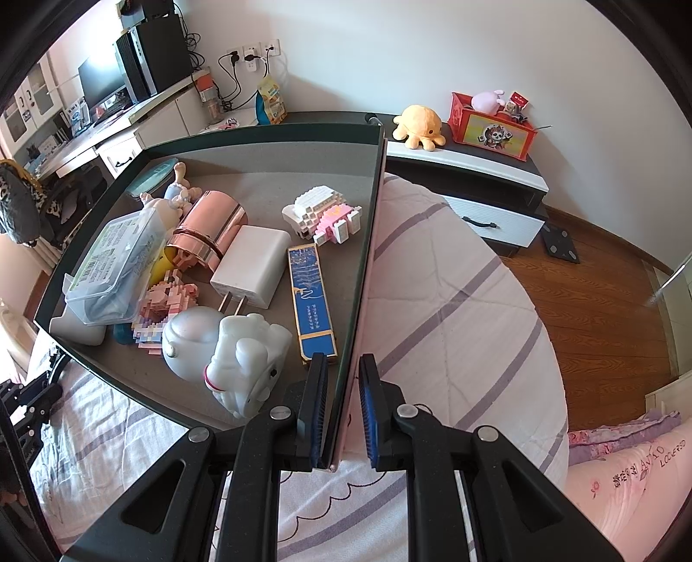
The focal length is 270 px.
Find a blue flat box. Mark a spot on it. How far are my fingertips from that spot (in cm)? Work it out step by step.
Where the fingertips would meet: at (343, 369), depth: about 12.9 cm
Blue flat box: at (312, 298), depth: about 15.5 cm
Forward = object depth - fingertip depth = 15.5 - 12.9 = 2.6 cm
Right of the fingertips: about -1.8 cm
Down from the fingertips: about -3.5 cm
Total distance = sqrt(forward^2 + right^2 + down^2) = sqrt(2.6^2 + (-1.8)^2 + (-3.5)^2) = 4.7 cm
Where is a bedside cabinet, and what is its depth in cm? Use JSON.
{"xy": [471, 172], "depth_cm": 77.4}
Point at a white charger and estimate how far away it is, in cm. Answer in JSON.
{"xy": [253, 266], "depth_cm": 15.9}
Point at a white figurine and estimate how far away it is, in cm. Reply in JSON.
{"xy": [233, 350], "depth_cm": 10.6}
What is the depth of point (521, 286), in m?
0.17
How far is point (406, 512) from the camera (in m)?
0.11
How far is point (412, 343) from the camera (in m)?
0.15
